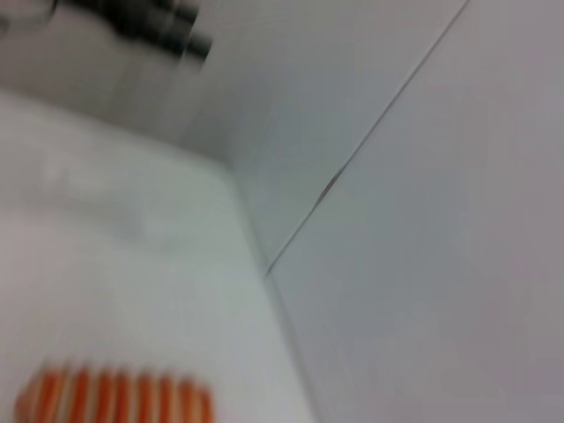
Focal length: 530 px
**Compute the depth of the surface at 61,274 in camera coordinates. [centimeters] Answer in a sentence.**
The surface at 61,274 sits 52.0 cm from the camera.

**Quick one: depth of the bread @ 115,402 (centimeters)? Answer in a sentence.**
The bread @ 115,402 is at a depth of 40.5 cm.

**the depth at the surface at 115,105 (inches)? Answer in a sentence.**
The surface at 115,105 lies at roughly 43.2 in from the camera.

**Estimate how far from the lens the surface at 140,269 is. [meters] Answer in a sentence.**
Relative to the camera, the surface at 140,269 sits at a depth of 0.589 m.

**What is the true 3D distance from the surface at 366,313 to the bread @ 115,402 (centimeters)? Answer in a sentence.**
The distance separating the surface at 366,313 and the bread @ 115,402 is roughly 23.9 cm.

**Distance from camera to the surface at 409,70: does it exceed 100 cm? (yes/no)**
No.

